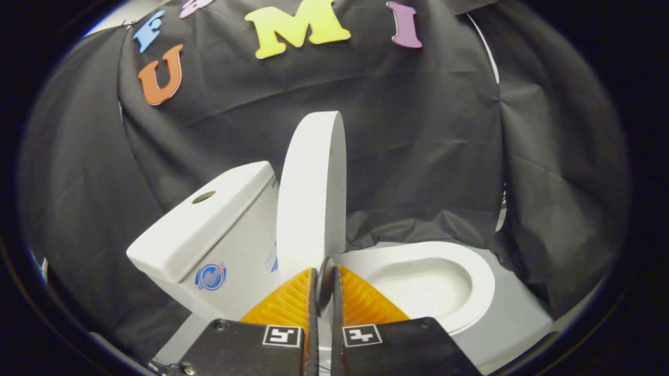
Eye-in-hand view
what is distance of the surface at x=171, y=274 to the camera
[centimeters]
The surface at x=171, y=274 sits about 14.8 centimeters away.
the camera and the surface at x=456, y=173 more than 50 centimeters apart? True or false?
true
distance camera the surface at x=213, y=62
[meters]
About 0.660 meters.
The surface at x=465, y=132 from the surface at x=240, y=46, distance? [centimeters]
I'd say 116.7 centimeters.
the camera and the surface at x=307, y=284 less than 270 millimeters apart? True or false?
true
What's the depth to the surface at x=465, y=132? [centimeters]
83.0 centimeters.
